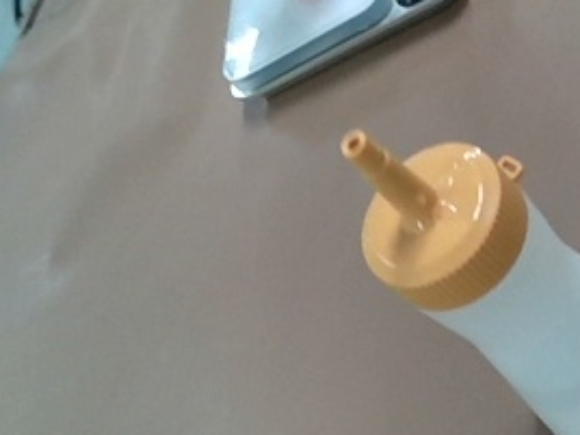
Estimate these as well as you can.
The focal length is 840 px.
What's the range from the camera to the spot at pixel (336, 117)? Its depth is about 589 millimeters.
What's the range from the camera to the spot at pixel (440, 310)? Its depth is about 268 millimeters.
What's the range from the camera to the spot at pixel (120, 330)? Its depth is about 631 millimeters.
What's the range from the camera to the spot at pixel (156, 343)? Its depth is about 595 millimeters.
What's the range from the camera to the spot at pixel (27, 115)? Its depth is about 936 millimeters.
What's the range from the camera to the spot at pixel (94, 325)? Its depth is about 655 millimeters.
